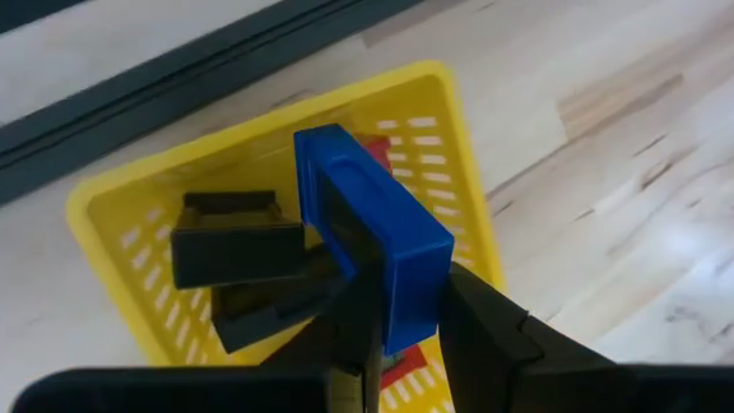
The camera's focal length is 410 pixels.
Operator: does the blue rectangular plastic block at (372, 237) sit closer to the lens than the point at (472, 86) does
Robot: yes
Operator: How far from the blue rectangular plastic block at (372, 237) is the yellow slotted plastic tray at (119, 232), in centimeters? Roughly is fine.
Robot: approximately 7 centimeters
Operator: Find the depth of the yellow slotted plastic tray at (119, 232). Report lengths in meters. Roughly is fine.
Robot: approximately 0.11 meters
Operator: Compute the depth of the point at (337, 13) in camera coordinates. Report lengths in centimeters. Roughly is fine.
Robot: approximately 16 centimeters
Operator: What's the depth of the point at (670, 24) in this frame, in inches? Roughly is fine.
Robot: approximately 9 inches
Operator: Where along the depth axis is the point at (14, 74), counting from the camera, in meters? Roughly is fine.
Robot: approximately 0.13 meters
